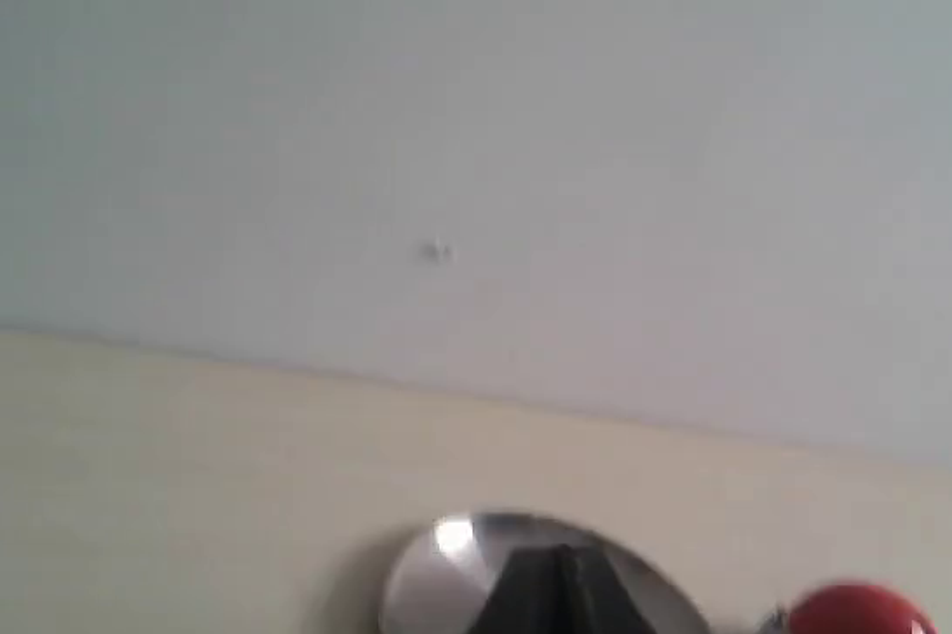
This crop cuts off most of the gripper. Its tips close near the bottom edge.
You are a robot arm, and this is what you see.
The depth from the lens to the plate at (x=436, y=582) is 48.5 centimeters.
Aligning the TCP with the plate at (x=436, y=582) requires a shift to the left.
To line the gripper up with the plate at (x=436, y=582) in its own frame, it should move 6.8 centimeters left and 20.6 centimeters down.
